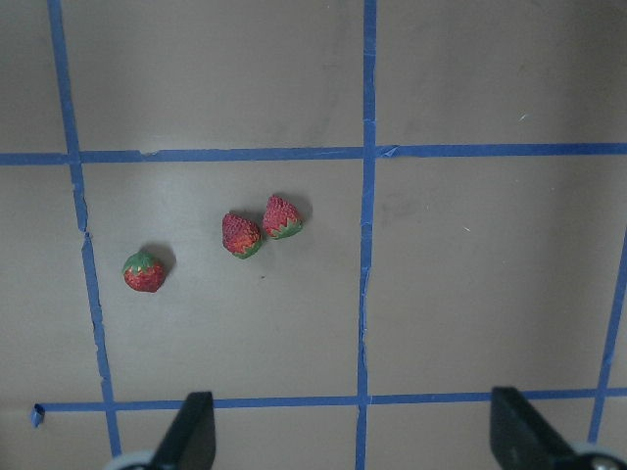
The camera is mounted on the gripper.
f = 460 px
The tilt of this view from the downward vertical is 15 degrees.
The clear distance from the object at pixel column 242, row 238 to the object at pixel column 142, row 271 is 59 millimetres.
